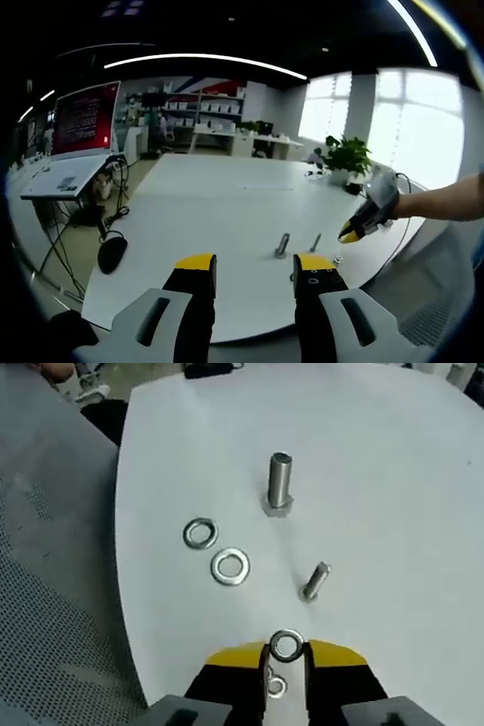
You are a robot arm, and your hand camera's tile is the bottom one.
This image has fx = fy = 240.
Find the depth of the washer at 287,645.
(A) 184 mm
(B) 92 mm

(A)

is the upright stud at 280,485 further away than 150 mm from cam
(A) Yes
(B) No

(A)

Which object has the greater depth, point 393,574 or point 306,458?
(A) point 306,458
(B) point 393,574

(A)

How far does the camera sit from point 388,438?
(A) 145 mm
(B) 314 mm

(B)

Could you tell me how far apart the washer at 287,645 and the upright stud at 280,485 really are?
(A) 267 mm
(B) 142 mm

(B)

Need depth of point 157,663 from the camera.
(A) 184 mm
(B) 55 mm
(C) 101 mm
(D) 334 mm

(A)

